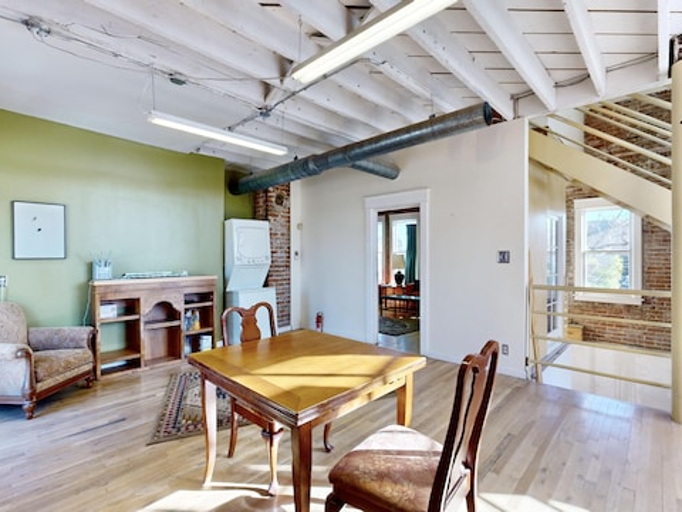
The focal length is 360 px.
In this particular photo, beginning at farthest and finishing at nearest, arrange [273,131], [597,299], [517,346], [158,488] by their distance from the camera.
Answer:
[597,299] > [273,131] > [517,346] > [158,488]

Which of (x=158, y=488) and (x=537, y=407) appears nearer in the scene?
(x=158, y=488)

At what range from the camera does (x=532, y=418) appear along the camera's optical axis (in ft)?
9.07

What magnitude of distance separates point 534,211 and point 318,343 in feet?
11.0

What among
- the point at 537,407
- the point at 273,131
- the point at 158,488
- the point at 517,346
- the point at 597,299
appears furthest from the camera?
the point at 597,299

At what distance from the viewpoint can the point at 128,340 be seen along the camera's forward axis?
4.45 meters

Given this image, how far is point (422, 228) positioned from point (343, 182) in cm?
164

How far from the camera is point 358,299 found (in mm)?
5274

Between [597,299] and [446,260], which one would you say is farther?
[597,299]

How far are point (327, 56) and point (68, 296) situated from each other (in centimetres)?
389

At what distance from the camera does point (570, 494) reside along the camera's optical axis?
1.89 m

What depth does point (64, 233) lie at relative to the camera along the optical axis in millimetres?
4038

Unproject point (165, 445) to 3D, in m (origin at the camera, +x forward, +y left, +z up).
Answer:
(2.53, 1.20, -1.31)

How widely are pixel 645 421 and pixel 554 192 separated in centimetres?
333

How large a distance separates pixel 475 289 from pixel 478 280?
104mm

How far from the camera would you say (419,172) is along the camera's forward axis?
14.7 ft

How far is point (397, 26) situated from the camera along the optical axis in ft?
5.56

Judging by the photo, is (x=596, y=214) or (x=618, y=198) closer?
(x=618, y=198)

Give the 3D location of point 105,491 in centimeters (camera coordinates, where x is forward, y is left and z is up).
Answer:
(207, 131, -132)

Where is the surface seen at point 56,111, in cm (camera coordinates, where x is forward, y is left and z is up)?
(370, 282, 144)

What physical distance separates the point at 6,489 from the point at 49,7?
276cm

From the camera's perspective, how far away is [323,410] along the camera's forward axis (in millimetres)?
1434

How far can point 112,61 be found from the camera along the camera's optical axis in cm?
276
